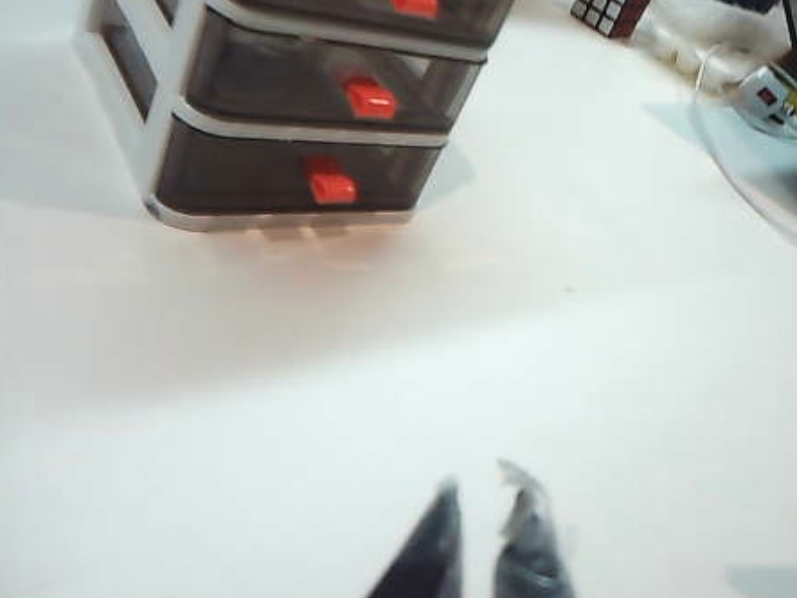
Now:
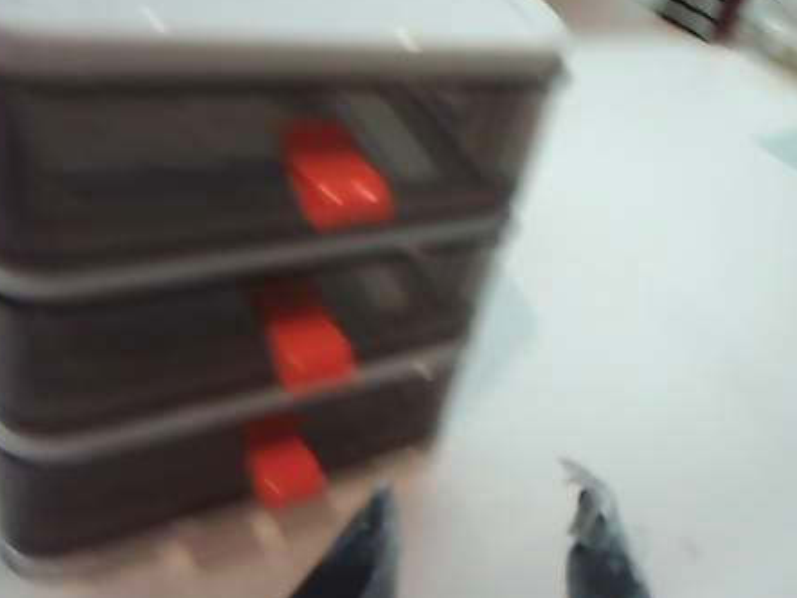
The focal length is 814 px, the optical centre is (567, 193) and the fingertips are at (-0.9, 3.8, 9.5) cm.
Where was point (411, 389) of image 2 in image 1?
[406, 166]
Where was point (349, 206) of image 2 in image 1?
[416, 7]
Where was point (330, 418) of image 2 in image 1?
[358, 172]
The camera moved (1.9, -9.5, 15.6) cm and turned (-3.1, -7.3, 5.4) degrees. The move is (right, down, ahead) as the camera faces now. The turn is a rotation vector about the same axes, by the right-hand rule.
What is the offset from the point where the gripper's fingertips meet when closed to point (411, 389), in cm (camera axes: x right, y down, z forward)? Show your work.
Match in image 1: (406, 166)
Lens distortion: small
With the camera's turn undone = (406, 166) rotated by (3.1, 7.3, -5.4) degrees = (507, 133)
Shift in y = 133 - 389 = -256 px
Pixels from centre = 133 - 193 = -60 px
Depth = (focal length × move down - pixels from centre × move ahead) / shift = (814 × (-9.5) - (-60) × 15.6) / (-256) = (-7733 - (-936)) / (-256) = -6797 / (-256) = 26.6 cm
Right of the camera = (x - centre x) × depth / focal length = (411 - 567) × 26.6 / 814 = -5.1 cm
Down from the camera = (y - centre y) × depth / focal length = (389 - 193) × 26.6 / 814 = 6.4 cm
From the fingertips = (right, down, depth) - fingertips = (-5.1, 6.4, 26.6) - (-0.9, 3.8, 9.5) = (-4.2, 2.6, 17.1) cm
Between the fingers? no
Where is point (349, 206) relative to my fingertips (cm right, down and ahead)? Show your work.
Match in image 1: (416, 7)
Lens distortion: small
With the camera's turn undone = (416, 7) rotated by (3.1, 7.3, -5.4) degrees = (501, -26)
Shift in y = -26 - 206 = -232 px
Pixels from centre = -26 - 193 = -219 px
Depth = (focal length × move down - pixels from centre × move ahead) / shift = (814 × (-9.5) - (-219) × 15.6) / (-232) = (-7733 - (-3416.4)) / (-232) = -4316.6 / (-232) = 18.6 cm
Right of the camera = (x - centre x) × depth / focal length = (349 - 567) × 18.6 / 814 = -5.0 cm
Down from the camera = (y - centre y) × depth / focal length = (206 - 193) × 18.6 / 814 = 0.3 cm
From the fingertips = (right, down, depth) - fingertips = (-5.0, 0.3, 18.6) - (-0.9, 3.8, 9.5) = (-4.1, -3.5, 9.1) cm
Between the fingers? no
